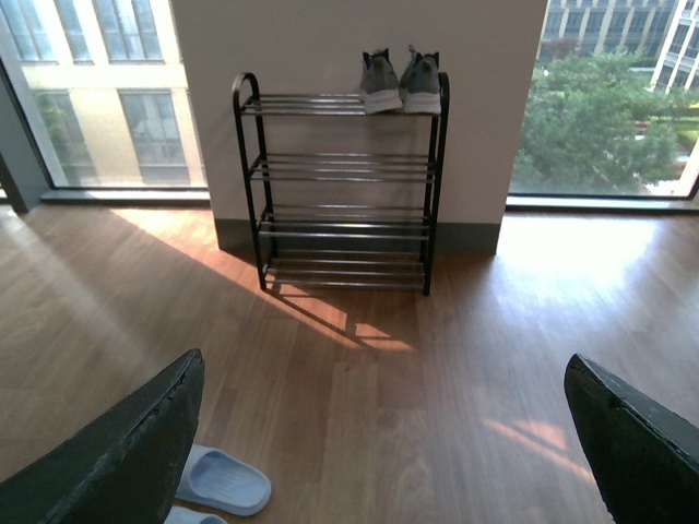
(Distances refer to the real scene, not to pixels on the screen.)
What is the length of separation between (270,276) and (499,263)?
0.682 meters

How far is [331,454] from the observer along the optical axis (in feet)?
2.568

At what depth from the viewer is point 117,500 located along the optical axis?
0.068 meters

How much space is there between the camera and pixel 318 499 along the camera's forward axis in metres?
0.719

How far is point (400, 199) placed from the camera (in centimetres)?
128.2

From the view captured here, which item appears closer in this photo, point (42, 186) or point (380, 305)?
point (380, 305)

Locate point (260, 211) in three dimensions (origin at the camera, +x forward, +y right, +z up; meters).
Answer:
(1.322, -0.271, 0.170)

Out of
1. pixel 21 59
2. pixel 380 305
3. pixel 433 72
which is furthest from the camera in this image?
pixel 21 59

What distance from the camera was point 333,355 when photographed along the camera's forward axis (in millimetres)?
981

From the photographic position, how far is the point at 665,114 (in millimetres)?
1516

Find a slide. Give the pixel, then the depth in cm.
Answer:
(222, 481), 71.6 cm

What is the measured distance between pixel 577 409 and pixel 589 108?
1.744 meters

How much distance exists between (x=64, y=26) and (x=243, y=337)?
1.259 meters

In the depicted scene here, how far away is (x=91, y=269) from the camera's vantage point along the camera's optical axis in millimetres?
1283

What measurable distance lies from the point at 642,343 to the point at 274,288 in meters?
0.917

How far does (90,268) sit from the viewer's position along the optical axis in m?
1.289

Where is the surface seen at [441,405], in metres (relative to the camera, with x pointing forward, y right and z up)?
(0.868, 0.184, -0.277)
